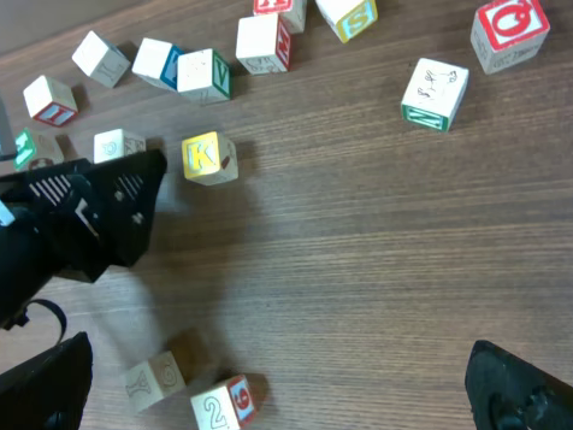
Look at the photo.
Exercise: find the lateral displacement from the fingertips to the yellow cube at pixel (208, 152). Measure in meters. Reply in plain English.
It's 0.052 meters left.
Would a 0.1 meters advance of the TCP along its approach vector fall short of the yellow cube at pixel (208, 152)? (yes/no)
yes
